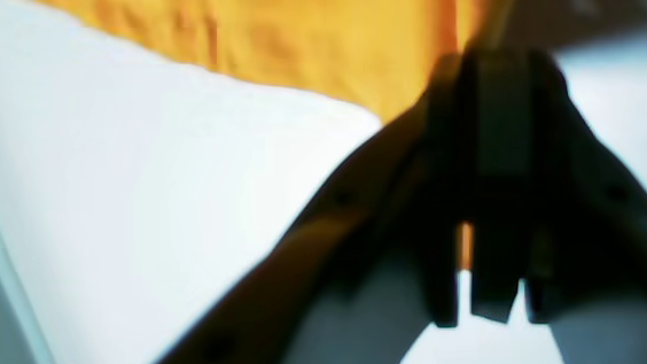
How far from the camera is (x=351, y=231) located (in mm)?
80

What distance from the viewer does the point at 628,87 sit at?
0.450ft

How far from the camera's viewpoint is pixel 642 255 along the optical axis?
2.65 inches

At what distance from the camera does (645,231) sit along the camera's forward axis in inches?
2.77

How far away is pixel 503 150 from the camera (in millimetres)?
88

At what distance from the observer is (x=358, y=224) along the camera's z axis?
0.08 meters

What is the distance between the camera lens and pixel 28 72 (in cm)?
43.9

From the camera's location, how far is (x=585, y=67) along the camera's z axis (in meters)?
0.14
